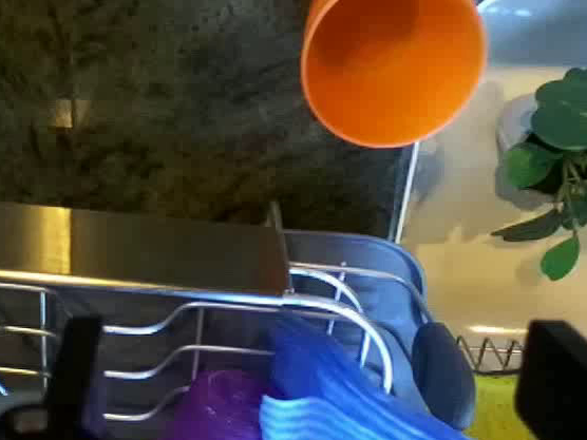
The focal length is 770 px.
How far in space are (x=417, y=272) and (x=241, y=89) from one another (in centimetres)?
14.1

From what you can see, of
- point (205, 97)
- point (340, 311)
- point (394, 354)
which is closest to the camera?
point (340, 311)

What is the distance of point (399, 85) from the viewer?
1.268 ft

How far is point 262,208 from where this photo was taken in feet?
1.508

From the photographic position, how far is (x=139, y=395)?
442 mm

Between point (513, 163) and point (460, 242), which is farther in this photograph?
point (460, 242)

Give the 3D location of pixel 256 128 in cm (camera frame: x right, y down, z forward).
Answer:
(-2.2, -5.1, 43.7)

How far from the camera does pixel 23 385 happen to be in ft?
1.482

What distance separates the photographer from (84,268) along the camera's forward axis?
34.1cm

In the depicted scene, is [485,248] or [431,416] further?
[485,248]

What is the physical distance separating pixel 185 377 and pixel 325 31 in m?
0.206

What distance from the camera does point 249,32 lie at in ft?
1.355

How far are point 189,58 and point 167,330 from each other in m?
0.150

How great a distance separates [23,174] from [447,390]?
25.9cm

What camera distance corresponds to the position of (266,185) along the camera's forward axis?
453 mm

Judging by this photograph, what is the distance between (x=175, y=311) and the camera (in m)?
0.417

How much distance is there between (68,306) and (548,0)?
332mm

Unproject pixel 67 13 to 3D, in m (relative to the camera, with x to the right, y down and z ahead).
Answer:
(-0.119, -0.109, 0.399)

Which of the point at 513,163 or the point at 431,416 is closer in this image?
the point at 431,416

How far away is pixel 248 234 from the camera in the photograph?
1.280ft

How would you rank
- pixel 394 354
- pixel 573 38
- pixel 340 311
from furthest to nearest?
pixel 573 38 > pixel 394 354 > pixel 340 311

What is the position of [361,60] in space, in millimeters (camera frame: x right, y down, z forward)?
(33, -81, 410)

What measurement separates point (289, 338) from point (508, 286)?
0.333m
